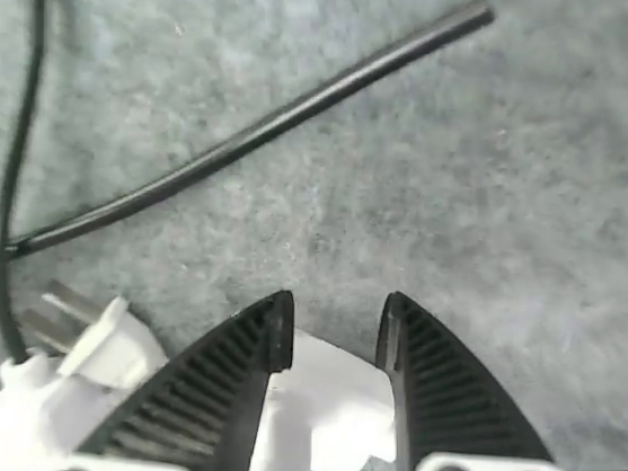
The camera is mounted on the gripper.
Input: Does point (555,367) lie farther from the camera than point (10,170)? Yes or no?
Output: Yes.
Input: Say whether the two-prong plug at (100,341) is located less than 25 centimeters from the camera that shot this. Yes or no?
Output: Yes.
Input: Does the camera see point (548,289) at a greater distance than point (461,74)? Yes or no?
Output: Yes.
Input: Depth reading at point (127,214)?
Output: 12.6 centimeters.
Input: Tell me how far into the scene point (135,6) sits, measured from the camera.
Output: 10.9 centimeters.
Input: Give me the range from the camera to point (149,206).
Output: 12.7 centimeters.
